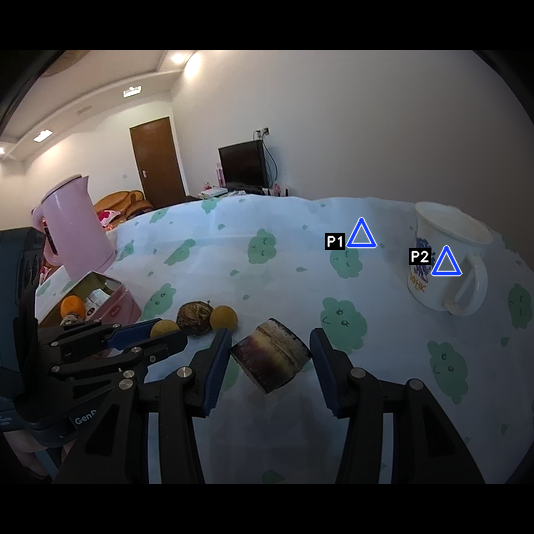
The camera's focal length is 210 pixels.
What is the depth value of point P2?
0.14 metres

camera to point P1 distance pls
0.26 metres

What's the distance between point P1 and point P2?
0.14 metres

